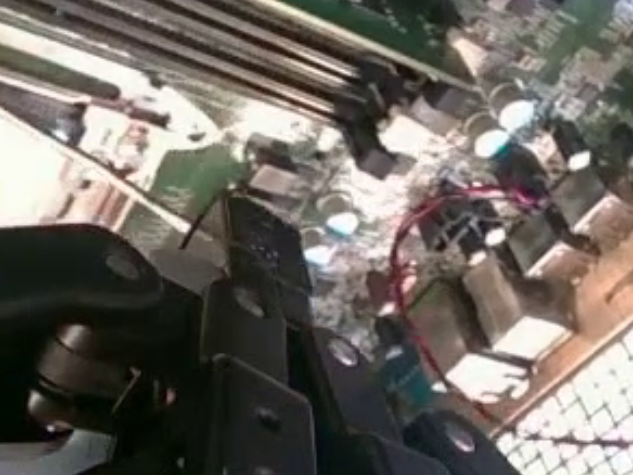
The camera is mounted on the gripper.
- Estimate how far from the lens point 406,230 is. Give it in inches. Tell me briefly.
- The depth of point 406,230 is 9.4 in.
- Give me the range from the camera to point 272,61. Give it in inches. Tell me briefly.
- Measured from the camera, point 272,61 is 7.5 in away.
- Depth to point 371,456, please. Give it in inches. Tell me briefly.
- Point 371,456 appears at a camera distance of 3.7 in.
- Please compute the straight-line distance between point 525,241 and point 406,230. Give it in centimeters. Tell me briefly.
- The straight-line distance between point 525,241 and point 406,230 is 3.2 cm.
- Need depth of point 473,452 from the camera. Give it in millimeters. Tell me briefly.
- The range from the camera to point 473,452 is 115 mm.
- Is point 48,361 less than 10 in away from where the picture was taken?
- yes
